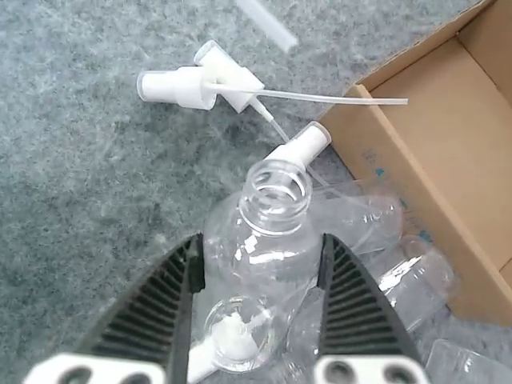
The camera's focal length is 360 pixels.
If the bottle at 283,252 should be pushed away from the cap at 180,87, do the fingers go on its left or right side in the camera image? left
In pixel coordinates with the origin at the top-left and y increasing downward, which has the smaller y value: the thin white tube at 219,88 or the bottle at 283,252? the thin white tube
Reading the photo left to right like a line of English text, do you come to the cardboard box at 442,147 before or after the photo's centre? after
If the image were wrongly displayed as its mirror image, which way would one look from the bottle at 283,252 to find the cap at 180,87, left or right? right
